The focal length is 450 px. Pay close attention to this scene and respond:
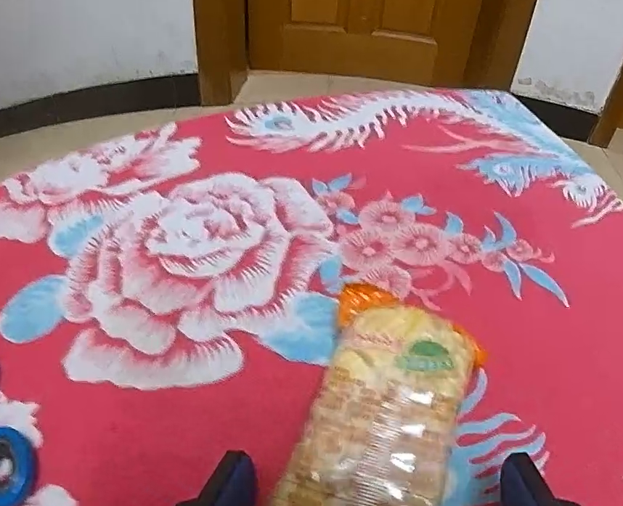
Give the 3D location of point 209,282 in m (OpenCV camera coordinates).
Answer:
(-0.039, 0.010, 0.169)

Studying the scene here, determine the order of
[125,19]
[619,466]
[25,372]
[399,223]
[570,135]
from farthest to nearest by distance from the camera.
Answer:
[570,135], [125,19], [399,223], [25,372], [619,466]

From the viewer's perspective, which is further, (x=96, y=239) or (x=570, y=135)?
(x=570, y=135)

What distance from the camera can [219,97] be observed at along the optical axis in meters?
1.42

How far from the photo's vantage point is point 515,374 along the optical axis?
0.14m

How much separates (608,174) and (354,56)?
95.3cm

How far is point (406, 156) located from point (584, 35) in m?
1.32

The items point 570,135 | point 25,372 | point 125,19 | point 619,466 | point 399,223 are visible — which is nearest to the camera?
point 619,466

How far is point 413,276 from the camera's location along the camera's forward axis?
16.8cm

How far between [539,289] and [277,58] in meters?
1.58

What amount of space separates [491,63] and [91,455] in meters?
1.42

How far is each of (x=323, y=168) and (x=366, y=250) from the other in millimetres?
60

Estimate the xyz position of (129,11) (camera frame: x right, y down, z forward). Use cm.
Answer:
(-58.8, -77.6, 117.8)

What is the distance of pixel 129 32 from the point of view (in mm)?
1229

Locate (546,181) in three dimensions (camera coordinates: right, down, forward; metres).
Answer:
(0.124, -0.044, 0.218)

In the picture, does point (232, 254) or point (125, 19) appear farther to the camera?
point (125, 19)

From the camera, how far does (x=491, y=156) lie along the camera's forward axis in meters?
0.23

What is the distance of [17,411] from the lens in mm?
131

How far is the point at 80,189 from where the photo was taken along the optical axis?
0.22m

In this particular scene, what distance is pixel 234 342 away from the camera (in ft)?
0.49

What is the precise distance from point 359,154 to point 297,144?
0.109ft

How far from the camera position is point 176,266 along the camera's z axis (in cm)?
17.5

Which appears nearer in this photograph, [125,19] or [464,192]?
[464,192]
